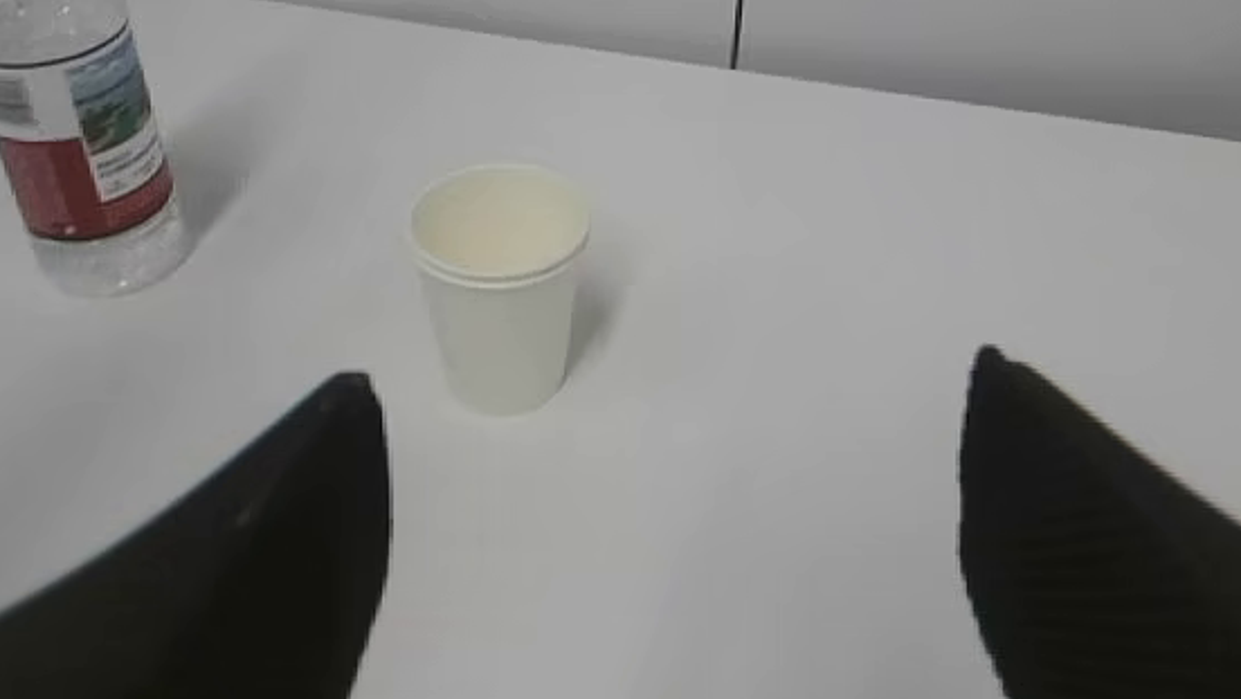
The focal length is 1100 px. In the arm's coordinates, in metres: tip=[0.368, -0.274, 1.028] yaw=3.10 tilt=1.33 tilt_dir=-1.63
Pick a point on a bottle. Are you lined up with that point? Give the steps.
Bottle: at (64, 93)
Going straight down, the gripper lands: below the picture
Offset right in the picture ≈ -0.234 m
Offset up in the picture ≈ 0.314 m
Picture right, in the arm's axes = (cos(yaw), sin(yaw)) = (cos(3.10), sin(3.10)) = (-0.999, 0.042)
Picture up, in the arm's axes = (-sin(yaw), cos(yaw)) = (-0.042, -0.999)
Move = offset right · picture right + offset up · picture up = -0.234 · (-0.999, 0.042) + 0.314 · (-0.042, -0.999) = (0.221, -0.324) m
Goal = tip + move = (0.368, -0.274) + (0.221, -0.324) = (0.589, -0.598) m
Length of the move = √(0.221² + (-0.324)²) = 0.392 m
Lined up (within 0.02 m)? 0.392 ≥ 0.02, so no
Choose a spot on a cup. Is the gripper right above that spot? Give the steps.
Cup: at (497, 284)
Going straight down, the gripper lands: below the picture
Offset right in the picture ≈ -0.050 m
Offset up in the picture ≈ 0.233 m
Picture right, in the arm's axes = (cos(yaw), sin(yaw)) = (cos(3.10), sin(3.10)) = (-0.999, 0.042)
Picture up, in the arm's axes = (-sin(yaw), cos(yaw)) = (-0.042, -0.999)
Move = offset right · picture right + offset up · picture up = -0.050 · (-0.999, 0.042) + 0.233 · (-0.042, -0.999) = (0.040, -0.235) m
Goal = tip + move = (0.368, -0.274) + (0.040, -0.235) = (0.408, -0.509) m
Length of the move = √(0.040² + (-0.235)²) = 0.238 m
Lined up (within 0.02 m)? 0.238 ≥ 0.02, so no
